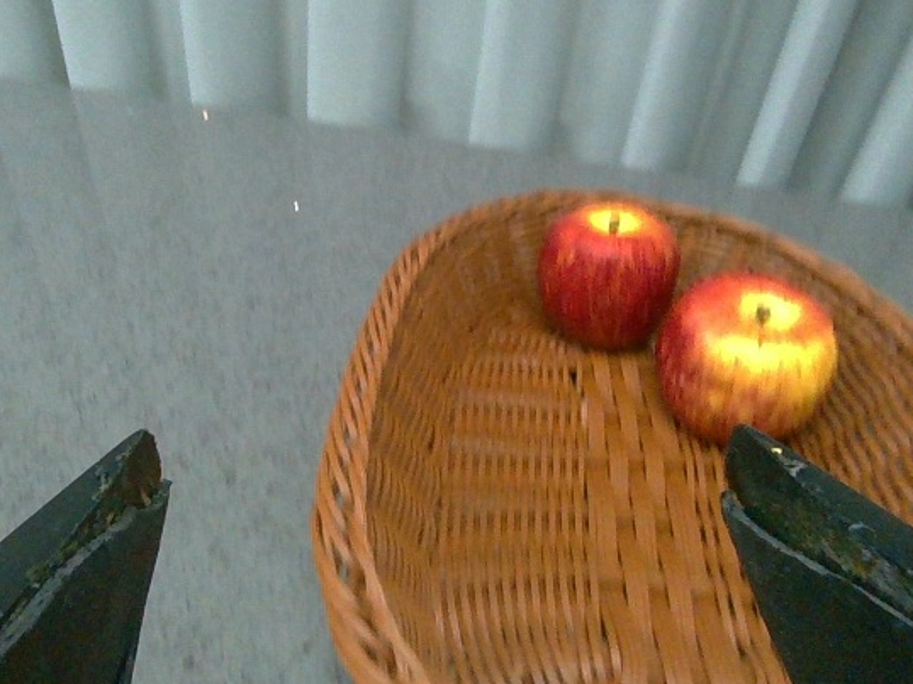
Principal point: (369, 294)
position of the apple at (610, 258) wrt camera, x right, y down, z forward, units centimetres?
(11.4, -1.7, 31.9)

